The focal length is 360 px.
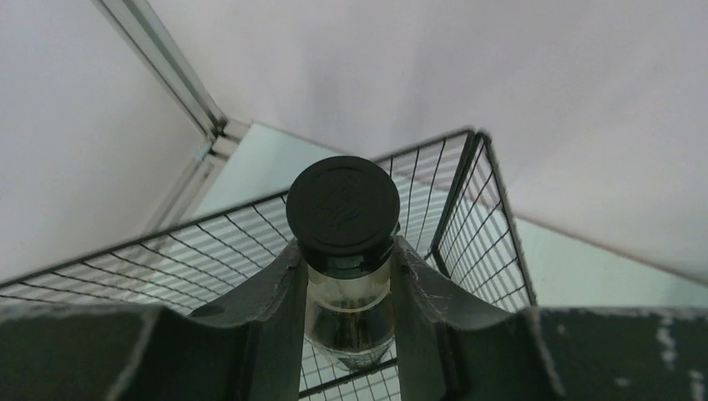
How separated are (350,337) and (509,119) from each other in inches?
8.37

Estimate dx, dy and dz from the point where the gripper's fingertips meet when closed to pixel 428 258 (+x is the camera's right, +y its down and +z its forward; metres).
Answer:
(0.077, 0.041, 0.226)

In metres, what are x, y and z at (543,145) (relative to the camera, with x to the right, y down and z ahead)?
(0.149, -0.044, 0.284)

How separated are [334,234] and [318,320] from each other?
2.62 inches

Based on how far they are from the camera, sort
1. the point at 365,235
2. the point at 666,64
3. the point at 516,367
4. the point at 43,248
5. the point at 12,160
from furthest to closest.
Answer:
the point at 43,248 > the point at 12,160 > the point at 666,64 > the point at 365,235 > the point at 516,367

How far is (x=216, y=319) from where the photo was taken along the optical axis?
67mm

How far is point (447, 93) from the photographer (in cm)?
28.2

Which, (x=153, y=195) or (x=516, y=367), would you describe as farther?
(x=153, y=195)

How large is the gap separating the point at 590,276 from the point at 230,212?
1.184 feet

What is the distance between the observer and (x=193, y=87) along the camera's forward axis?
43.3cm

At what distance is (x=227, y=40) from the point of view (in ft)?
1.125

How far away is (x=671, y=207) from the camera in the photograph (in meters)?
0.282

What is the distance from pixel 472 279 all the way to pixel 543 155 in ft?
0.444

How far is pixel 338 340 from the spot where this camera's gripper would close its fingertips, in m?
0.040

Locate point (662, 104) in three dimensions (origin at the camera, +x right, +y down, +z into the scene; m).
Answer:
(0.181, -0.057, 0.211)

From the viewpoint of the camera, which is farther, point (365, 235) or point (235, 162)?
point (235, 162)

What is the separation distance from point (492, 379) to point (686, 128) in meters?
0.258

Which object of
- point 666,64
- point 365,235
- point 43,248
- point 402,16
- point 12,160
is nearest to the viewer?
point 365,235

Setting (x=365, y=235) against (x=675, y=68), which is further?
(x=675, y=68)

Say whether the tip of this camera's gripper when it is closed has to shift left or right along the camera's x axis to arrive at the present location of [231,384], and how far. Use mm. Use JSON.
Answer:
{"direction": "left", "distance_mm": 18}

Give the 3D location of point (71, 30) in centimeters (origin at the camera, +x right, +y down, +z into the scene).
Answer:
(-25.2, -15.0, 31.4)

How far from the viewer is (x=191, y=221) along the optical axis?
0.516 ft

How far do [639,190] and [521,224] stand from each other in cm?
12.1

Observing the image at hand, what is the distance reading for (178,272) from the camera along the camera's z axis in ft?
1.326

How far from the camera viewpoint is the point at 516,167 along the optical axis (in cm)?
32.3

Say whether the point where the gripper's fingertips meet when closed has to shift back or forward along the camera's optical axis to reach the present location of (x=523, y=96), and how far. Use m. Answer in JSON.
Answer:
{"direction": "forward", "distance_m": 0.102}

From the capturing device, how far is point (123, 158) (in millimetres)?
407
